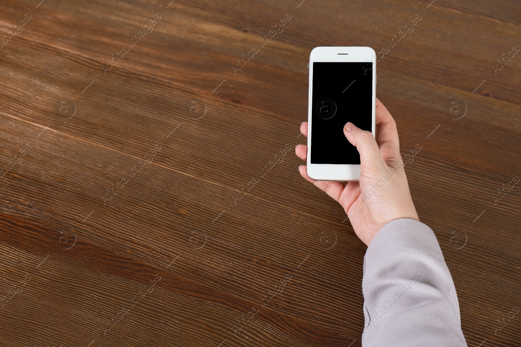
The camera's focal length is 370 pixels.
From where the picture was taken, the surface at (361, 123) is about 37.5 centimetres away.
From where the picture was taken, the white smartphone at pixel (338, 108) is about 37.6 centimetres away.
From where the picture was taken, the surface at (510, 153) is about 41.3 centimetres away.
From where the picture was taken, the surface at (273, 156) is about 42.1 centimetres away.
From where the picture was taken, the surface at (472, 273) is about 38.8 centimetres away.
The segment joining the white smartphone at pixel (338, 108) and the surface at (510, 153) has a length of 20.7 centimetres.
